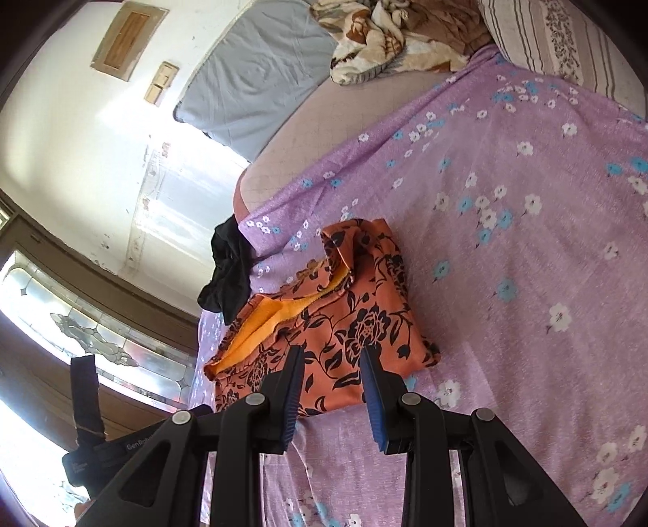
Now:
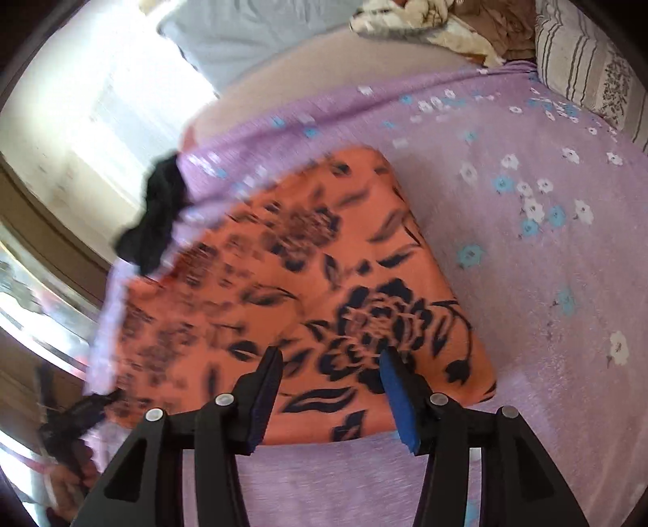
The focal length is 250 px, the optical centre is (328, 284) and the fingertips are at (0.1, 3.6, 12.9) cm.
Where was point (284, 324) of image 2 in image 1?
[328, 336]
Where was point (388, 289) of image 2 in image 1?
[374, 308]
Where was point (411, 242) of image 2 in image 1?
[380, 278]
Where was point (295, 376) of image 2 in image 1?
[337, 366]
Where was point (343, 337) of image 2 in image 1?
[351, 339]
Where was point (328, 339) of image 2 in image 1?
[344, 341]
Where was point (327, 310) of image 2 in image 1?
[347, 324]
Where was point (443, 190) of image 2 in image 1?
[424, 222]
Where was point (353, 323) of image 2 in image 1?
[358, 330]
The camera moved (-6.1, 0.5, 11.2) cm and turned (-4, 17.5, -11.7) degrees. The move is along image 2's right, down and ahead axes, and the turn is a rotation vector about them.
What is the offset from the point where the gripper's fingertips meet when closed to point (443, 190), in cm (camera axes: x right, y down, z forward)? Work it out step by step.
Same point in image 1: (424, 222)
Lens distortion: noticeable, but triangulation still works here
Without the rotation = (424, 222) rotated by (4, -17.5, 11.7) degrees = (356, 221)
Disparity in x = 356 - 443 = -87 px
Pixels from centre = 356 - 328 = 28 px
Depth = (focal length * move right - pixels from centre * move ahead) / disparity = (250 * (-6.1) - 28 * 11.2) / (-87) = (-1525 - 313.6) / (-87) = -1838.6 / (-87) = 21.1 cm
Right of the camera: about 11.2 cm
Down from the camera: about -9.1 cm
Offset = (right, down, depth) - fingertips = (11.2, -9.1, 21.1) - (0.1, 3.6, 12.9) = (11.1, -12.7, 8.2) cm
Between the fingers? no
